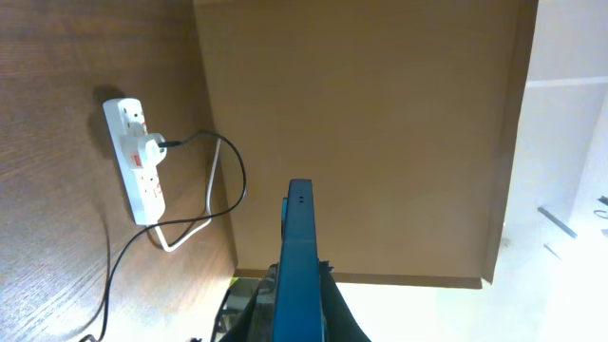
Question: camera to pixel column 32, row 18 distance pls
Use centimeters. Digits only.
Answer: 34.8

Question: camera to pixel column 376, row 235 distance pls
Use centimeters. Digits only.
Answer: 91.6

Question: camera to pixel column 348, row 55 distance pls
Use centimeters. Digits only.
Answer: 75.4

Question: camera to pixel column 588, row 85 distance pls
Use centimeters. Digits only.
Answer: 200.5

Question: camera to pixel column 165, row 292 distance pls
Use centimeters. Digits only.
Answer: 59.5

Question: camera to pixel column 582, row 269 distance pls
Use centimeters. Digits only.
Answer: 239.5

